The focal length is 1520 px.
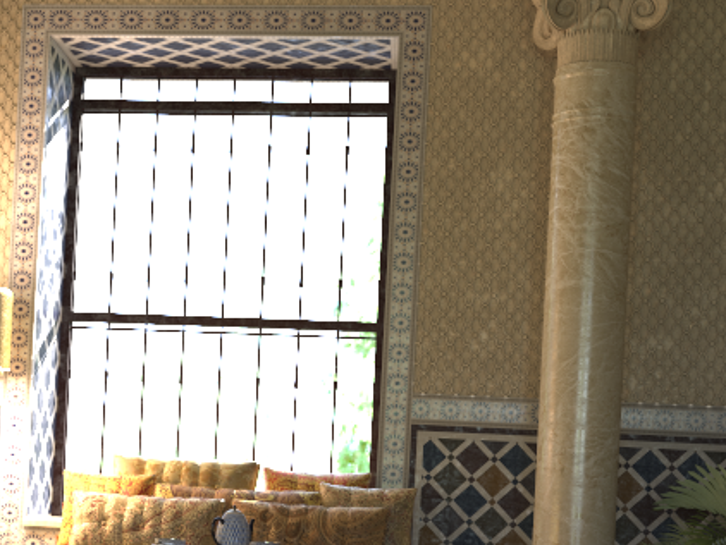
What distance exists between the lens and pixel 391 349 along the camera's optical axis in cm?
1203

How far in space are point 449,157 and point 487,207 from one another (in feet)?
1.61

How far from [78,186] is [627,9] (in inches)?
191

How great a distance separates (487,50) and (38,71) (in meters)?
3.57

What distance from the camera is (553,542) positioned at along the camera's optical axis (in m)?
10.9

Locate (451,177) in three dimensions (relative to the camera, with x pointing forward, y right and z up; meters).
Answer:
(12.20, 0.67, 0.72)

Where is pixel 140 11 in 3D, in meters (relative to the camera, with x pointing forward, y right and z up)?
(12.46, -1.80, 2.10)

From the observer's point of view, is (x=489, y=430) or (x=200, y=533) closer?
(x=200, y=533)

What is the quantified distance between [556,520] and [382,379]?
1.86 meters

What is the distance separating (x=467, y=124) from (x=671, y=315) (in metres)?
2.14

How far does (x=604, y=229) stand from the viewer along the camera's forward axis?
11182 millimetres

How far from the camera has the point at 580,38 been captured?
1141 centimetres

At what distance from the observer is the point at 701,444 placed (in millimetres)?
11864

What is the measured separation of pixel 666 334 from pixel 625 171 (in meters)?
1.43

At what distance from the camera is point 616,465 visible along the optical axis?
11.1m

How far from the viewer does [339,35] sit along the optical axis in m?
12.4

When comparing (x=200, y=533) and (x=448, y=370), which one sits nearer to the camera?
(x=200, y=533)

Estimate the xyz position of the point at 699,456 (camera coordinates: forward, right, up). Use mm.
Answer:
(11856, 2525, -1407)

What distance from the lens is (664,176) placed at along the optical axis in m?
12.1

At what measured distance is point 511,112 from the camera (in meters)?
12.3
